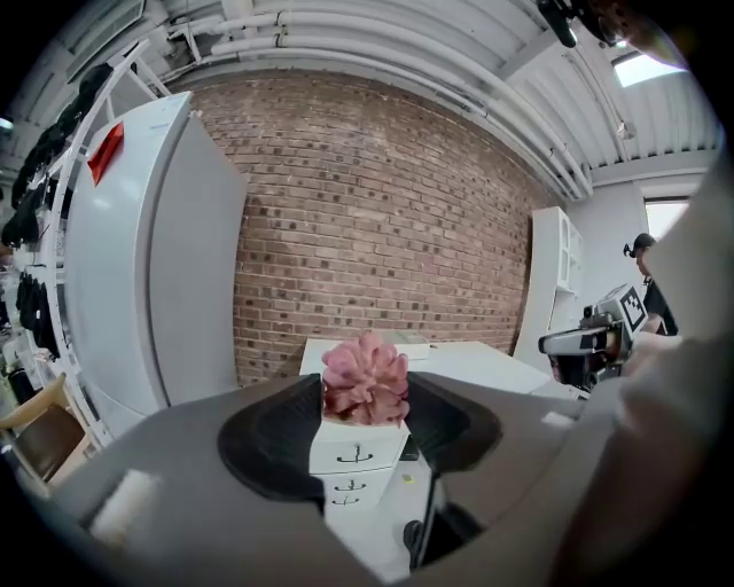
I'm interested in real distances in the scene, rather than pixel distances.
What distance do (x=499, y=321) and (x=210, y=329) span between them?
6.079 ft

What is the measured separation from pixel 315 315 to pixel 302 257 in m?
0.310

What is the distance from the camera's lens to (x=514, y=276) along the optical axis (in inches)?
47.66

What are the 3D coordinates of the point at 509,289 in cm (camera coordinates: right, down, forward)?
(122.6, -1.2, 120.9)

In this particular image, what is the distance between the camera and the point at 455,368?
2.399 feet

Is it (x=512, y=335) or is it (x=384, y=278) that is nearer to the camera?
(x=384, y=278)

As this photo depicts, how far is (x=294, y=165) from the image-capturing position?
0.762 metres

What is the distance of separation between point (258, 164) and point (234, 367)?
1087 mm

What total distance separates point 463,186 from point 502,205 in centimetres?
45.4

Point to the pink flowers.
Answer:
(364,376)

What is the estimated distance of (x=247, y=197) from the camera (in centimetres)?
73.0

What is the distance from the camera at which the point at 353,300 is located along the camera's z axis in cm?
92.1

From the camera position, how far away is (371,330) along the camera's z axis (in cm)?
96.3

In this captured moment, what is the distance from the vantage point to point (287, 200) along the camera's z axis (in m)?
0.782

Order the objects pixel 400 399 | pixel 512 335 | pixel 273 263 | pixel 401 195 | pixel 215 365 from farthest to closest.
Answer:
pixel 512 335 > pixel 401 195 > pixel 273 263 > pixel 215 365 > pixel 400 399

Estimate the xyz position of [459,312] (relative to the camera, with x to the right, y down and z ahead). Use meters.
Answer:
(0.650, 0.148, 1.094)

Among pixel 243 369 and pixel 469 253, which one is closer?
pixel 243 369

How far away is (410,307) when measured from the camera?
1.002 meters
